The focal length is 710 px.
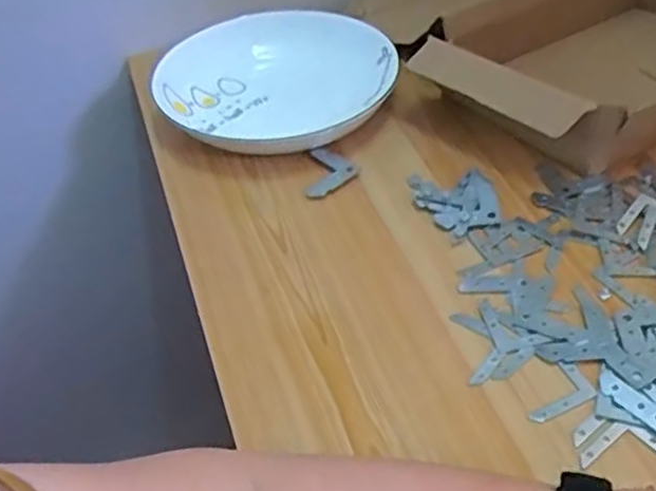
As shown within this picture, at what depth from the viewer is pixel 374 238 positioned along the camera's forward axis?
1.677ft

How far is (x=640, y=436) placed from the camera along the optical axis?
35.5cm

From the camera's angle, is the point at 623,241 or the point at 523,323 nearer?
the point at 523,323

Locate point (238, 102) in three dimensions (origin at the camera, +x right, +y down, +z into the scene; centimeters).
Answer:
(-7.8, -12.6, 65.5)

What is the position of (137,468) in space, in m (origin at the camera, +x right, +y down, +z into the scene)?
(-0.073, 0.087, 0.276)

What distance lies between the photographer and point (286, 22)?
690mm

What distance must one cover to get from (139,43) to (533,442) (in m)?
0.57

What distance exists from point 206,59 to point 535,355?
433mm

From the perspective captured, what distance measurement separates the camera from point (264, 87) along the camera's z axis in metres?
0.66

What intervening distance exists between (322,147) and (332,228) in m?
0.08

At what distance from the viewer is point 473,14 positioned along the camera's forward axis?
0.62 metres

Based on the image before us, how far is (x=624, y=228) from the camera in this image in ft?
1.55

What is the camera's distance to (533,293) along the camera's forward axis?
437 millimetres

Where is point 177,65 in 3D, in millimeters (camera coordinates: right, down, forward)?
(-135, -162, 678)

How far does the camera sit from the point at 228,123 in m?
0.64

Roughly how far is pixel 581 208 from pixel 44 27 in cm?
50.2

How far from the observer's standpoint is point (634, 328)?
1.325 feet

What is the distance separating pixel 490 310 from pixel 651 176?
0.619ft

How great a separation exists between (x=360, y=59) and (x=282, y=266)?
25.6 centimetres
